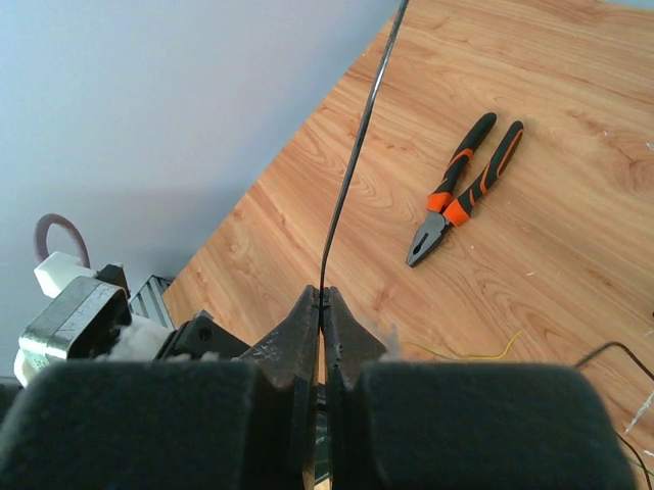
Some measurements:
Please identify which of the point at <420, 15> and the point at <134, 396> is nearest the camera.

The point at <134, 396>

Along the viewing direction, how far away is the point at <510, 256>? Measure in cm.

40.6 centimetres

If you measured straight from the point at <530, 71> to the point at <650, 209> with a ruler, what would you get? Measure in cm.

21.0 centimetres

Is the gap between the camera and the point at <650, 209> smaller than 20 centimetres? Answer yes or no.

No

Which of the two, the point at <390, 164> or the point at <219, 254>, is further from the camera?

The point at <219, 254>

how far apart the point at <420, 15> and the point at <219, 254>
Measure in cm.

48.7 centimetres

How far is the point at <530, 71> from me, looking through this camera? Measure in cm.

46.4 centimetres

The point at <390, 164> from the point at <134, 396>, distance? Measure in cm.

52.0 centimetres

